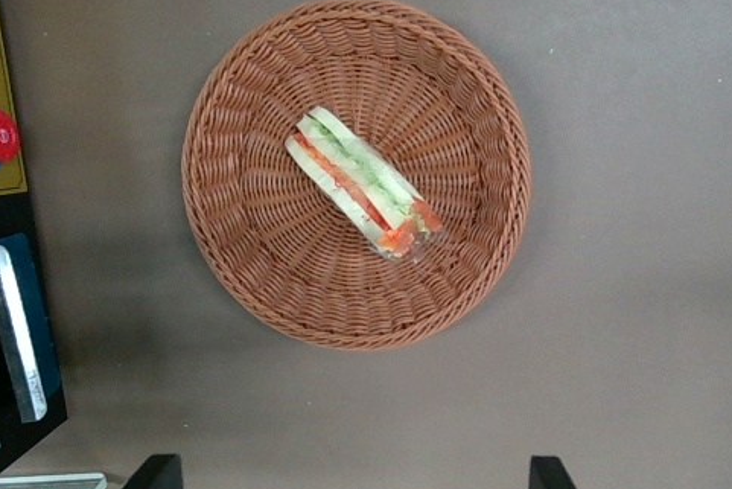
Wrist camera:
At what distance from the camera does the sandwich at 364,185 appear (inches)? 17.5 in
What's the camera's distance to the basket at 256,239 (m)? 0.549 m
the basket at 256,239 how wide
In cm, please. 29.2 cm
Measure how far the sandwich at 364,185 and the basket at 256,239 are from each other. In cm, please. 15.3 cm
